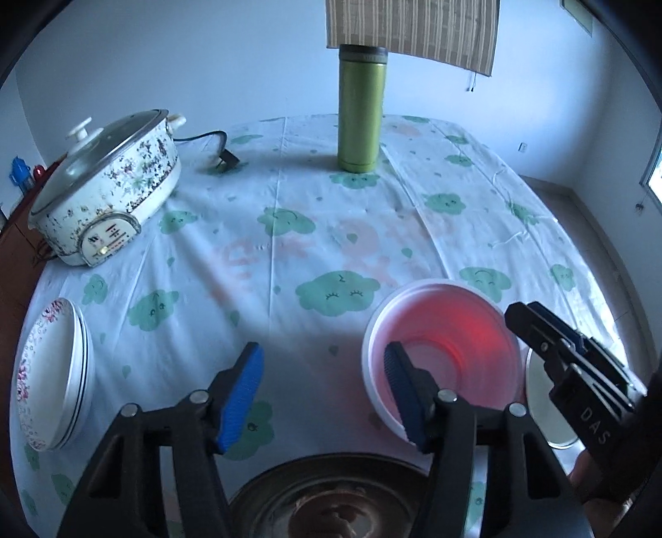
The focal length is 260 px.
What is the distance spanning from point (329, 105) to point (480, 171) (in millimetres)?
1382

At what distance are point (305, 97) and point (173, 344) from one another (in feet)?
5.365

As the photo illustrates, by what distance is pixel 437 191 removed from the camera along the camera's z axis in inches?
12.31

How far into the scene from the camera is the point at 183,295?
0.222m

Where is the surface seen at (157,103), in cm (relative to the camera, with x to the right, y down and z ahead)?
(-110.3, -118.7, 107.4)

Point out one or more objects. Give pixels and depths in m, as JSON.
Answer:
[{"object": "pink bowl", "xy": [447, 344], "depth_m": 0.181}, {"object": "tablecloth", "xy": [290, 256], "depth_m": 0.246}, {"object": "metal bowl", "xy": [331, 497], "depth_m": 0.097}]

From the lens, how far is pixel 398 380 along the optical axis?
0.097m

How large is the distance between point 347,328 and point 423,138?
43.8 cm

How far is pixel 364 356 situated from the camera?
0.462 ft

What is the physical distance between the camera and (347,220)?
0.902 feet

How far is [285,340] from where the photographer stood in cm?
19.8

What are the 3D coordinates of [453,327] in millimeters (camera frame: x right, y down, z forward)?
(98, 33, 172)

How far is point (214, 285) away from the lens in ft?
0.746

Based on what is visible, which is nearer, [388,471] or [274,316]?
[388,471]

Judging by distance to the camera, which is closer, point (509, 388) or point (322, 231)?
point (509, 388)

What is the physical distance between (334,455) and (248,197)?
297 millimetres

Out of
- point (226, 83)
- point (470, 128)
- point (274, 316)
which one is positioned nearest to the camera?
point (274, 316)

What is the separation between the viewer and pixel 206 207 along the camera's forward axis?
29.6 centimetres
